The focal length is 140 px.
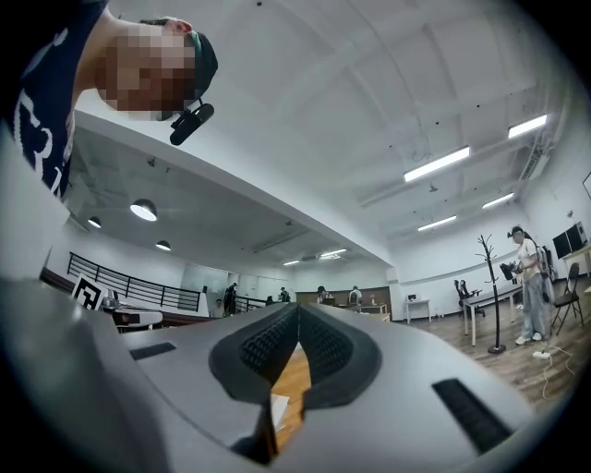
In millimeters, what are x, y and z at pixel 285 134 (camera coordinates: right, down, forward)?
(-217, -1689, 2067)

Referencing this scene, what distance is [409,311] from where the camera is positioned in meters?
3.809

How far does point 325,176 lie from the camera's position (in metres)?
2.602

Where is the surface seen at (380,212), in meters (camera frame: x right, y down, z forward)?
(2.516, -0.651, 3.896)

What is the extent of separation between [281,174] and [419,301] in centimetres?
555.2

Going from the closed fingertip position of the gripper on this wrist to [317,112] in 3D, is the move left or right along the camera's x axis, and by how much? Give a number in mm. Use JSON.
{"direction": "right", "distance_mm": 306}

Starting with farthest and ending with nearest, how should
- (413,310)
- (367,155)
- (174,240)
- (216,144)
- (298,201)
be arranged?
(174,240) → (413,310) → (367,155) → (298,201) → (216,144)

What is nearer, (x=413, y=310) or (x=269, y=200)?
(x=269, y=200)

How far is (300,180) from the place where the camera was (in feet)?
6.228

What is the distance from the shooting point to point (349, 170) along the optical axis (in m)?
2.794

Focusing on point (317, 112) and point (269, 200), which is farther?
point (317, 112)

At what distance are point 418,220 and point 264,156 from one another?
5181 millimetres

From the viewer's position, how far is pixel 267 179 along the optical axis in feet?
4.754

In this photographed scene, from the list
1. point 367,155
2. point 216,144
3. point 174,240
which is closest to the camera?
point 216,144

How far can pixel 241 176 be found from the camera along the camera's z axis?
47.67 inches

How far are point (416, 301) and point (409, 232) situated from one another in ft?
8.124

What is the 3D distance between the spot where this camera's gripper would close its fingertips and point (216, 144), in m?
1.584

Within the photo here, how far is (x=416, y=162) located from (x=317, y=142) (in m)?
2.206

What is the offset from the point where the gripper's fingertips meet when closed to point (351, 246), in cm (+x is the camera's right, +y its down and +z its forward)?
(105.6, 18.6, 257.0)

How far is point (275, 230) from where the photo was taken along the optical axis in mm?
4974

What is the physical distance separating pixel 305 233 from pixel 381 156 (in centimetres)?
326.6

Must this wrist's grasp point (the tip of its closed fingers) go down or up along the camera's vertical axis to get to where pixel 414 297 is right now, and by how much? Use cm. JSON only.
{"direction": "down", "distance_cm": 215.8}

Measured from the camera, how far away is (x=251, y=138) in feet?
4.907

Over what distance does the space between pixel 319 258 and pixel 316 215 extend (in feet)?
14.810

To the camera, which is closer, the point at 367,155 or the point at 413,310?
the point at 367,155

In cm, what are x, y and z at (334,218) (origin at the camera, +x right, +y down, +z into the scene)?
(60.1, -26.2, 227.6)

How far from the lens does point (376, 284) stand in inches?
197.88
